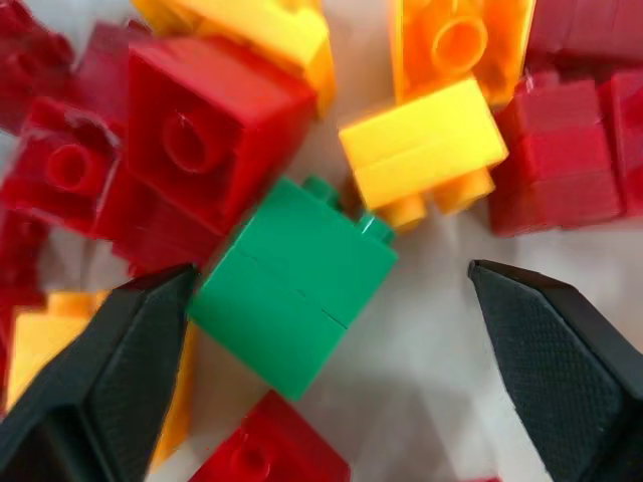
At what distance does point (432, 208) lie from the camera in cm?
10.8

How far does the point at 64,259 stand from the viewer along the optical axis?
0.375 ft

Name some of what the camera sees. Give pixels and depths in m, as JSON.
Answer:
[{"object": "green block", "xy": [292, 287], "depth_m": 0.086}]

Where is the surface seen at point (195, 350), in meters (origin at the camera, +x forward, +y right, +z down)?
(0.109, -0.033, 0.030)

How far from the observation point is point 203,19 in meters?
0.09

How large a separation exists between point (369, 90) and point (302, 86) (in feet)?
0.08

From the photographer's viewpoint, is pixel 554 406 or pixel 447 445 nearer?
pixel 554 406

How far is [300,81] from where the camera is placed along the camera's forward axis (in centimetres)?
8.9

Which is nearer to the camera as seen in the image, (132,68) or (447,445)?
(132,68)

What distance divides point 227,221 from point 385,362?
0.06 meters

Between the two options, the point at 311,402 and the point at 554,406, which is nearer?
the point at 554,406

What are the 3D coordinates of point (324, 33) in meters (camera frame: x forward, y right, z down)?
(0.084, 0.002, -0.044)

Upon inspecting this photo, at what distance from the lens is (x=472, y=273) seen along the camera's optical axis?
0.10 metres

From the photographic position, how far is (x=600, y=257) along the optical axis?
10.3 centimetres

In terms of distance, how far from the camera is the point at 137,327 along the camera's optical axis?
2.71 inches

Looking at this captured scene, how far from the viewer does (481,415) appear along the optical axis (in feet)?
0.34

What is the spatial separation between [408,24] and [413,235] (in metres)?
0.05

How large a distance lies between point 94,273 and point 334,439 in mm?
82
